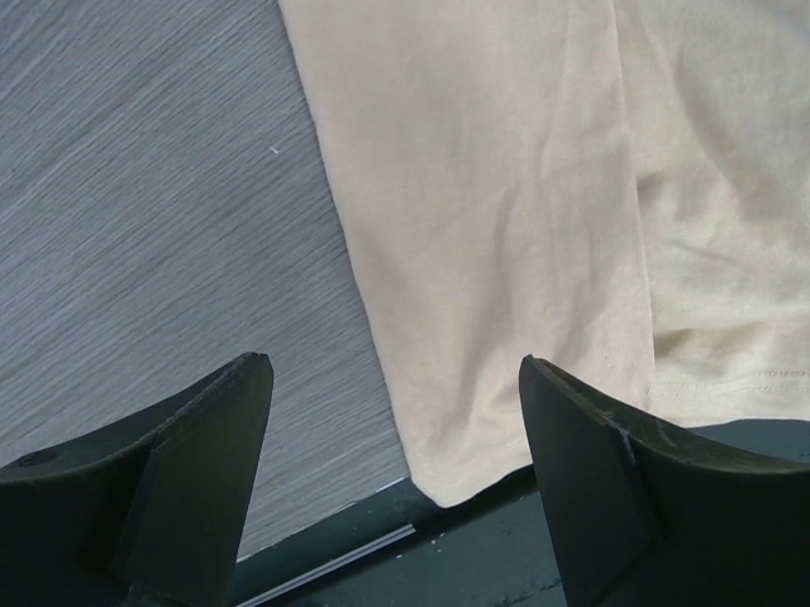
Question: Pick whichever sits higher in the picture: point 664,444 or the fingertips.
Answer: The fingertips

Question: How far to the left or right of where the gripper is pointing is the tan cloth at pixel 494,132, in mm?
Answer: 42 millimetres to the right

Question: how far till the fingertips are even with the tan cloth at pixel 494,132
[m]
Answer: About 0.111 metres

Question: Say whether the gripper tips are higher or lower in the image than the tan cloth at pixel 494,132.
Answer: Lower

